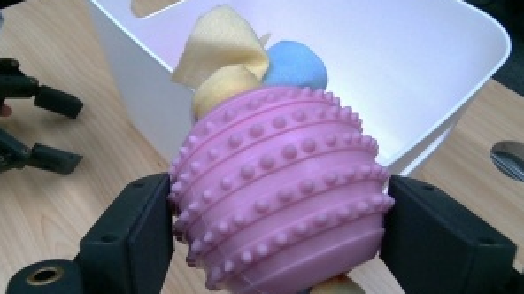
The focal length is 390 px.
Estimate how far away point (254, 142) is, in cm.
8.6
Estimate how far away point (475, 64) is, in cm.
25.6
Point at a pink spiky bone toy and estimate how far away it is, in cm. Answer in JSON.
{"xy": [280, 201], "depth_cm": 8.0}
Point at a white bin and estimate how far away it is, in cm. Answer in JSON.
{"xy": [411, 46], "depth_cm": 29.1}
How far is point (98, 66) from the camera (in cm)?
43.0
